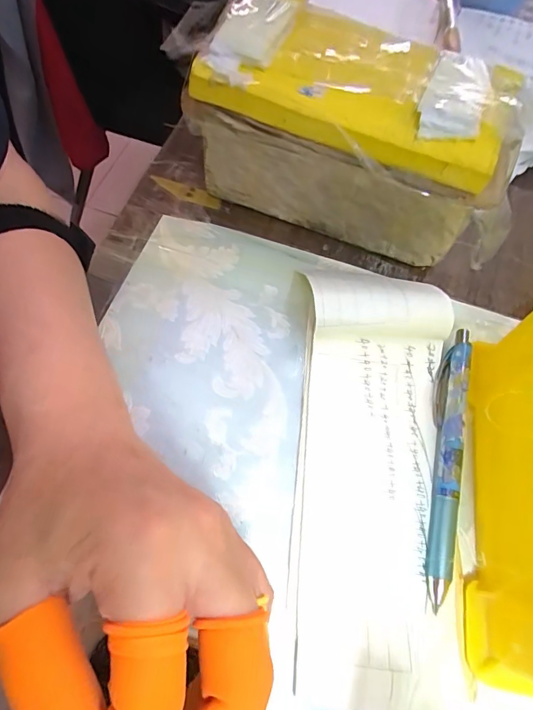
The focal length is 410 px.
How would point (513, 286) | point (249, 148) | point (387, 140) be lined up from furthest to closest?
point (513, 286) > point (249, 148) > point (387, 140)

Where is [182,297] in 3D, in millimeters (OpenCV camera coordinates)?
(-52, -34, 252)

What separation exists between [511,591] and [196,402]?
165mm

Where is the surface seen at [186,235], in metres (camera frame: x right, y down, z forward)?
(-0.054, -0.077, 0.275)

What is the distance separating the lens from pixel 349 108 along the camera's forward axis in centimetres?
21.4

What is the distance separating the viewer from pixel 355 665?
17.3 cm

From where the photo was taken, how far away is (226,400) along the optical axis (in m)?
0.23

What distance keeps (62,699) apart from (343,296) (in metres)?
0.20

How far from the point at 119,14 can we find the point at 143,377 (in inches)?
23.25

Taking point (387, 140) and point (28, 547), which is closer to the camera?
point (28, 547)

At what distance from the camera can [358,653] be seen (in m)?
0.17

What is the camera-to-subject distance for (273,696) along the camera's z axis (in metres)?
0.17

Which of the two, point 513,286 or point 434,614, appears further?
point 513,286

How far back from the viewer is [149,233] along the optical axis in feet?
0.90

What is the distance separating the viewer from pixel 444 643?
0.591 feet

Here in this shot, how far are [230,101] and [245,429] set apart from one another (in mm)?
166

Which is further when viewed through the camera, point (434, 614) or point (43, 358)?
point (434, 614)

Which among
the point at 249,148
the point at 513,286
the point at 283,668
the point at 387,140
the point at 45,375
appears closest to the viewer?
the point at 45,375

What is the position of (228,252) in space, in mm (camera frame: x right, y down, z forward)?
(-26, -66, 274)

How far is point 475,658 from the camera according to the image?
7.13 inches

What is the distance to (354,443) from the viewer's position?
222 mm

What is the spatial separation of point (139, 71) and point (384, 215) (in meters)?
0.56

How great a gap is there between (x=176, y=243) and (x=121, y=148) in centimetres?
131.0
